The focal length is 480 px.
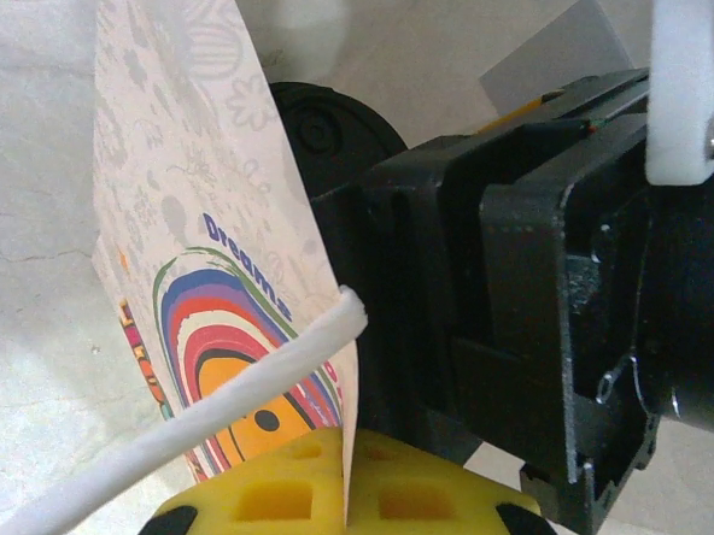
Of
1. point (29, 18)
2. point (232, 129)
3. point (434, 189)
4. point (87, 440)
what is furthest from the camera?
point (29, 18)

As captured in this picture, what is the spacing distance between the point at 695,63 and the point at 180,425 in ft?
0.26

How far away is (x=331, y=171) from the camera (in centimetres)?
14.8

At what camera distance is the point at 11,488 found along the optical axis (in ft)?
0.78

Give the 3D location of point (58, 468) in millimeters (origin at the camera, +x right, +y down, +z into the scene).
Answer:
(-163, 110, 249)

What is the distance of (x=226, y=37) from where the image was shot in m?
0.08

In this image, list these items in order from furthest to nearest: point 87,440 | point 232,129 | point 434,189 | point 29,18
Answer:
point 29,18, point 87,440, point 232,129, point 434,189

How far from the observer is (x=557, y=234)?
50mm

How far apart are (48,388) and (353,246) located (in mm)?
260

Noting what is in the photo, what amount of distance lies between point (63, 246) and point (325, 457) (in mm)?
262

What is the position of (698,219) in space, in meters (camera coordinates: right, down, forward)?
(0.046, -0.006, 0.065)

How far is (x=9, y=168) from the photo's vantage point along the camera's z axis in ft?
0.87

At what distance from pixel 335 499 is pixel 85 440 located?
0.833ft

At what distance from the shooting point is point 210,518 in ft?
0.20

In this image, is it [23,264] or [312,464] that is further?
[23,264]

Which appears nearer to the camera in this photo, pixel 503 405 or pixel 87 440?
pixel 503 405

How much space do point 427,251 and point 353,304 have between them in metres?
0.01

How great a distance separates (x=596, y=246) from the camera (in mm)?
57

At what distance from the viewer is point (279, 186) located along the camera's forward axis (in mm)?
81

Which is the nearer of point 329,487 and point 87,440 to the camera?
point 329,487

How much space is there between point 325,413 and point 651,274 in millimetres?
60

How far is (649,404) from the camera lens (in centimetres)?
7.5

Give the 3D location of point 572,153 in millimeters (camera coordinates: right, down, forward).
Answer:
(28, -15, 63)
